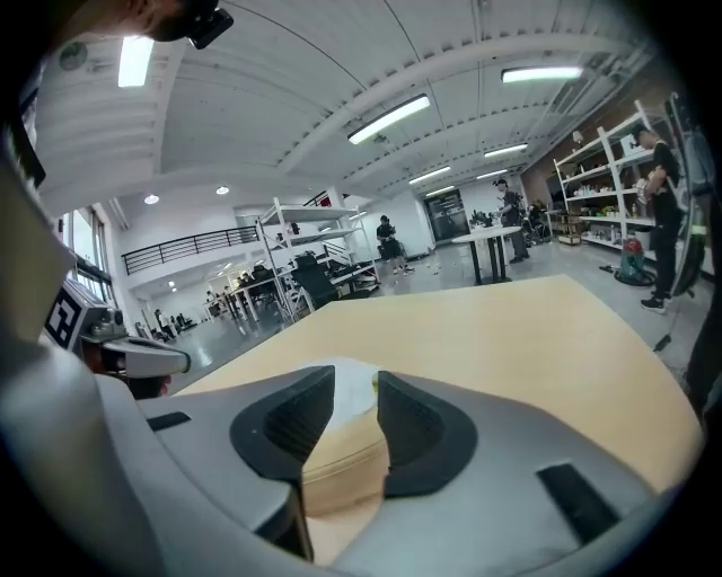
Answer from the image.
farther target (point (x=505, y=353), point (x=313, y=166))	Point (x=313, y=166).
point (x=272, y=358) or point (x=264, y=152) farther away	Point (x=264, y=152).
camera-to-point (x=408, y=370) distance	284 mm.
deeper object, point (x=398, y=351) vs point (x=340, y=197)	Point (x=340, y=197).
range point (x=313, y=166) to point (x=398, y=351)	3526 mm.
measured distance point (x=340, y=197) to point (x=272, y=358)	3863 mm.
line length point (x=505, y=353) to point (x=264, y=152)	3099 mm.
